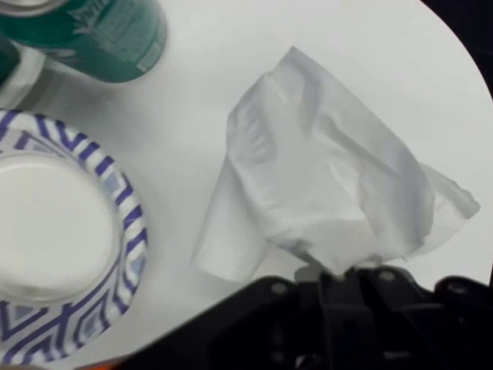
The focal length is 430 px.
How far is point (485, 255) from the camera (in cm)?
30.6
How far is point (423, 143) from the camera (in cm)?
28.9
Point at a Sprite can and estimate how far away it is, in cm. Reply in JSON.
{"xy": [102, 35], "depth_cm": 17.6}
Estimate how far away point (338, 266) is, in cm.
13.7
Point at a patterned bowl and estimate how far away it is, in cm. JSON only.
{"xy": [16, 233], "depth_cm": 27.4}
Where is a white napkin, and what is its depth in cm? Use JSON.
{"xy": [327, 192], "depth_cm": 14.1}
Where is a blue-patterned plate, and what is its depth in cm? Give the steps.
Pixel: (3, 329)
Opposite edges: (15, 111), (15, 363)
Size in pixels = 363 − 111 = 252 px
True size ≈ 14.4 cm
Distance = focal length × true size ÷ size in pixels = 430 × 14.4 ÷ 252 = 24.6 cm
